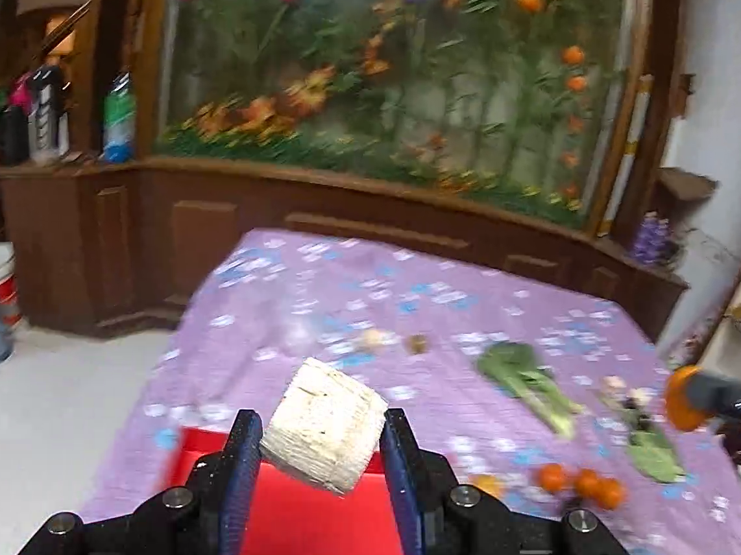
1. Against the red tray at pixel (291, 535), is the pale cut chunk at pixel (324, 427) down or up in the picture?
up
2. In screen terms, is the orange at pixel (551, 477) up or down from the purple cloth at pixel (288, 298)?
down
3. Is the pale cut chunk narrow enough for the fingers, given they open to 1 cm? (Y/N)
N
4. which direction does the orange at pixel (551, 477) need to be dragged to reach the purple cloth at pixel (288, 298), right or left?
left
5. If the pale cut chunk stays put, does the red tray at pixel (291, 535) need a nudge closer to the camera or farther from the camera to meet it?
closer
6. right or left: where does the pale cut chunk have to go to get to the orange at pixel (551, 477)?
right
